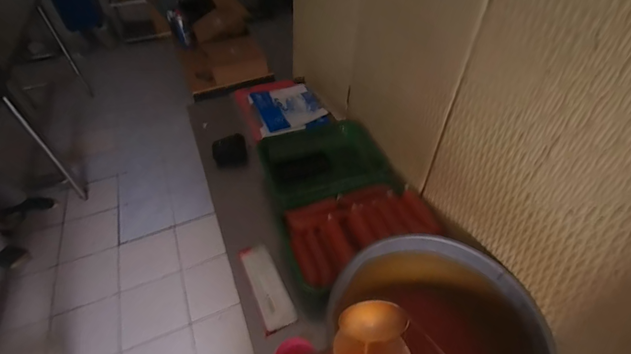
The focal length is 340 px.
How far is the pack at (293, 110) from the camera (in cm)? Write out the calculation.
Opposite edges: (260, 128), (329, 112)
Real size: about 27.1 cm
Size in pixels = sqrt((329 - 260)^2 + (128 - 112)^2) = 71 px
Depth = focal length * real size / size in pixels = 340 * 27.1 / 71 = 129.8 cm
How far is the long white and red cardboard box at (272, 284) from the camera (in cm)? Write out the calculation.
Opposite edges: (254, 246), (283, 327)
Real size: about 20.4 cm
Size in pixels = sqrt((283 - 254)^2 + (327 - 246)^2) = 86 px
Depth = focal length * real size / size in pixels = 340 * 20.4 / 86 = 80.7 cm
